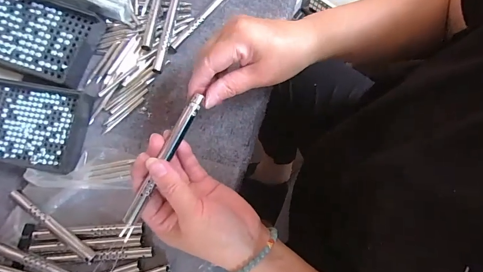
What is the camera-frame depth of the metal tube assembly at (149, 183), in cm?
24.9
